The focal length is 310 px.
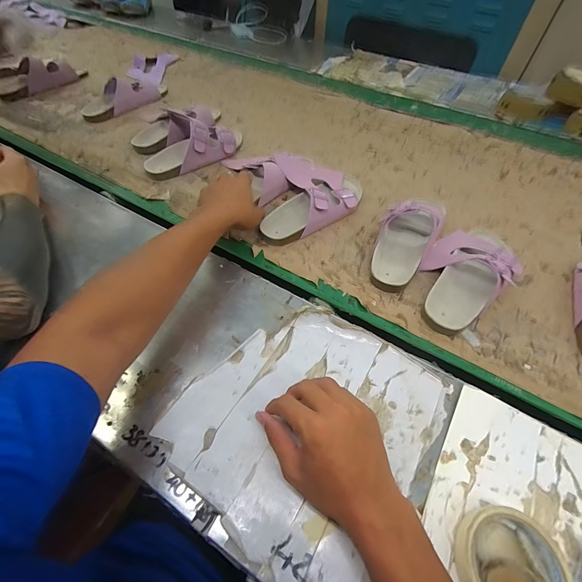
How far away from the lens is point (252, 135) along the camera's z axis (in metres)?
0.77

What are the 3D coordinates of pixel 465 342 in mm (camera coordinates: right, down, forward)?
(247, 73, 443)

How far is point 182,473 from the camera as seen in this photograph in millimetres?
332

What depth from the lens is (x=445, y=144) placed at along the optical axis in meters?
0.76

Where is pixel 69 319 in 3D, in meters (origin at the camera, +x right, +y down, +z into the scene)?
(-0.195, 0.025, 0.275)

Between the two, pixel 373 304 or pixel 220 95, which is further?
pixel 220 95

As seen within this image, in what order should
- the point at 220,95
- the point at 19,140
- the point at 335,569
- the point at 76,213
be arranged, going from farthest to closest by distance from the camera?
the point at 220,95 → the point at 19,140 → the point at 76,213 → the point at 335,569

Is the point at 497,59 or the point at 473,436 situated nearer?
the point at 473,436

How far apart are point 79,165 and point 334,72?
833mm

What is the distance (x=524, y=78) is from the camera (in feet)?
3.37

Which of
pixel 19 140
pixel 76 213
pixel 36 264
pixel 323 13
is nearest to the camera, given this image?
pixel 36 264

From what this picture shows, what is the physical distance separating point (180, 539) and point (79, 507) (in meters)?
0.16

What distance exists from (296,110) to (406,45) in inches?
31.26

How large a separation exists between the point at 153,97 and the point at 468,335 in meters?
0.94

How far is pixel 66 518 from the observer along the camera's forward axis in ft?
1.46

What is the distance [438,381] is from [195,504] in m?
0.31

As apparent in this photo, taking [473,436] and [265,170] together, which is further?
[265,170]

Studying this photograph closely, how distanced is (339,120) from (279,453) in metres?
0.80

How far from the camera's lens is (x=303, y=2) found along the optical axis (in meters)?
1.19

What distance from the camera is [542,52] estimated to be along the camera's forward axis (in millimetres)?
967

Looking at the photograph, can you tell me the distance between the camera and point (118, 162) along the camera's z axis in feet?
2.22

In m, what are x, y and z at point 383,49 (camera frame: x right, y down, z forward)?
(0.378, -0.987, 1.275)

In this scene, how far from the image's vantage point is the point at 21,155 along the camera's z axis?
57.0cm
